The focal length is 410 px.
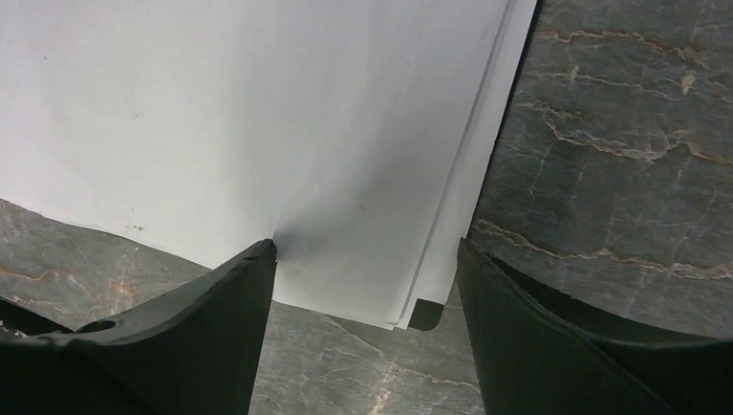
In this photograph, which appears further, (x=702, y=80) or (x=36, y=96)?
(x=36, y=96)

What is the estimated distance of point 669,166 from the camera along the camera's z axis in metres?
0.130

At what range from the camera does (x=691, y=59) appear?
0.395 feet

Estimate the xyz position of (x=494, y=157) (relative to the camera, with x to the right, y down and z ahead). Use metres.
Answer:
(0.044, -0.017, 0.141)

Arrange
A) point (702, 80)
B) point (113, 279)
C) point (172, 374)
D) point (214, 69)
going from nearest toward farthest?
point (172, 374) < point (702, 80) < point (214, 69) < point (113, 279)

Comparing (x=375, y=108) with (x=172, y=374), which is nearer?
(x=172, y=374)

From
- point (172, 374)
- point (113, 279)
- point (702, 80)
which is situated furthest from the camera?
point (113, 279)

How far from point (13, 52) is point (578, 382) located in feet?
0.724

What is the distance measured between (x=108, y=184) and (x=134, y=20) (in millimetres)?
69

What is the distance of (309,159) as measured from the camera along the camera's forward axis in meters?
0.154

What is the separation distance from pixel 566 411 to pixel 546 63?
0.336 feet

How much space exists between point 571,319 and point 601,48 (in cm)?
9.1

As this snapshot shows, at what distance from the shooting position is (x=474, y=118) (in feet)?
0.453

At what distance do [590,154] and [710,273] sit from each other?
59 mm

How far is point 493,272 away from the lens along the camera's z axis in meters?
0.107

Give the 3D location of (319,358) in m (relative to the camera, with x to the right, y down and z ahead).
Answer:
(-0.021, 0.066, 0.183)

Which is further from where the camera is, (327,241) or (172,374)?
(327,241)

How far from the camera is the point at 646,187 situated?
0.134 meters

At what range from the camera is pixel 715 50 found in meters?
0.119

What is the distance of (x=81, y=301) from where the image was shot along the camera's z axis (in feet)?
0.664

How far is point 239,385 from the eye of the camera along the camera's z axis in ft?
0.358

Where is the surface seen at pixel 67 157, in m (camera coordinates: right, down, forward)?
(-0.128, -0.022, 0.175)

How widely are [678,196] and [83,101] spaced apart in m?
0.222
